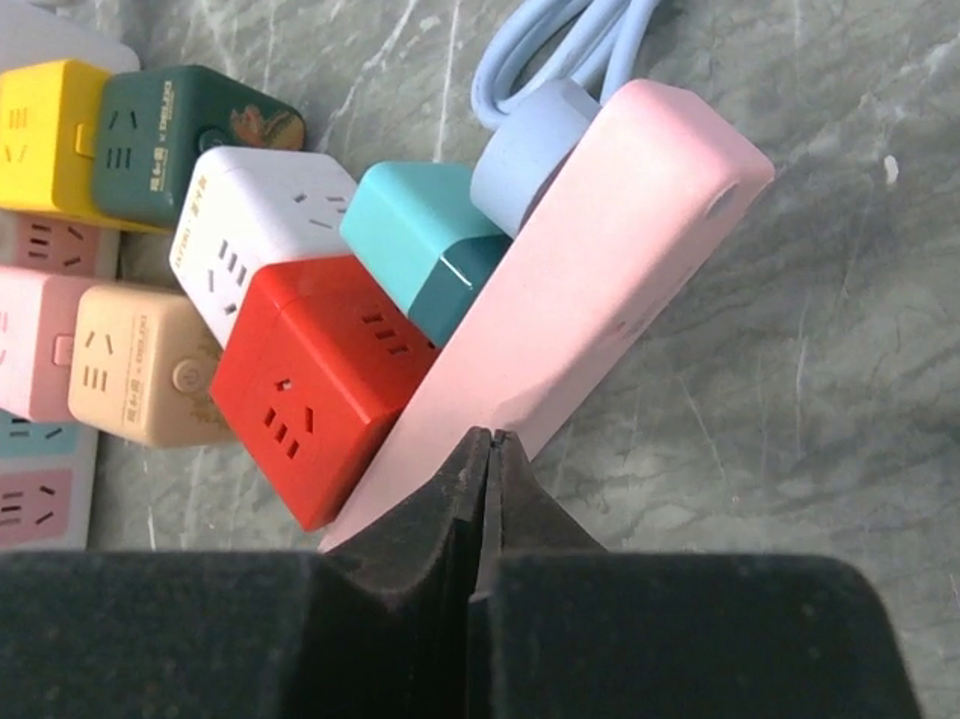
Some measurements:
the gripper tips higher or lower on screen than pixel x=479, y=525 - Higher
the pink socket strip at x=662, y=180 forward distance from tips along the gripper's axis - 2 centimetres
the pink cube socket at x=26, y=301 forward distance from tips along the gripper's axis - 10 centimetres
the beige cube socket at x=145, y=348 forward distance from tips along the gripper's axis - 7 centimetres
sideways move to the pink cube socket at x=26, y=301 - Left 19 centimetres
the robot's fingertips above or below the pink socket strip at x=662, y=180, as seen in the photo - Below
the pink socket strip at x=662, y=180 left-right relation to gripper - Right
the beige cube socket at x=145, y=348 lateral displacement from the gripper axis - Left 13 centimetres
